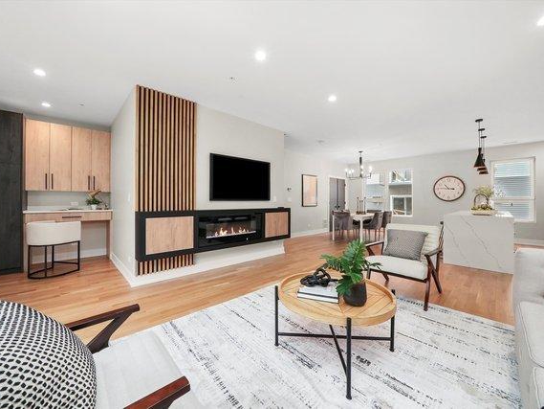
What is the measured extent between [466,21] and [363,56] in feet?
2.74

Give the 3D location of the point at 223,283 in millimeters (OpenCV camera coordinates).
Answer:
(-706, 1115, 3266)

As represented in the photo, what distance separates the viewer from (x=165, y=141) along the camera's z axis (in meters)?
3.37

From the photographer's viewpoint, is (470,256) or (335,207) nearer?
(470,256)

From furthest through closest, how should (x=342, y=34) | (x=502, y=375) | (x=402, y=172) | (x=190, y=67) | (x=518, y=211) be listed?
1. (x=402, y=172)
2. (x=518, y=211)
3. (x=190, y=67)
4. (x=342, y=34)
5. (x=502, y=375)

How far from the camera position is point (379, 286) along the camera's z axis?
2066 millimetres

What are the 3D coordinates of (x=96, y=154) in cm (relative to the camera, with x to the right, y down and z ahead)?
(-347, -97, 438)

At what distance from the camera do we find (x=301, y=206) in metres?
7.53

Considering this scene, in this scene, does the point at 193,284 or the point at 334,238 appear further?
the point at 334,238

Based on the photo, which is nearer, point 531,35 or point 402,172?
point 531,35

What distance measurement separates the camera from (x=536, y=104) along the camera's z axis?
390 centimetres

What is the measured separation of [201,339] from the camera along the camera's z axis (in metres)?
1.96

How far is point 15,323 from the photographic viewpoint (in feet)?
2.51

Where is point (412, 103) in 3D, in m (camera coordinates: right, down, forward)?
(2.23, -1.61, 3.84)

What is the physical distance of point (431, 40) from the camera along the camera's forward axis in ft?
7.65

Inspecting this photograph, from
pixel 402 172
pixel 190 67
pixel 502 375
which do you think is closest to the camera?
pixel 502 375

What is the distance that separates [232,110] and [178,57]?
1513mm

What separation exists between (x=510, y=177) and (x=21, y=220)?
36.6 feet

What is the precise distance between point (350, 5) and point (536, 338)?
252cm

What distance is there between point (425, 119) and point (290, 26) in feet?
12.1

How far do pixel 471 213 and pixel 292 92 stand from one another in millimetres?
4057

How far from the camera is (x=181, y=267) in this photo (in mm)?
3553

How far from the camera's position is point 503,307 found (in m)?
2.69
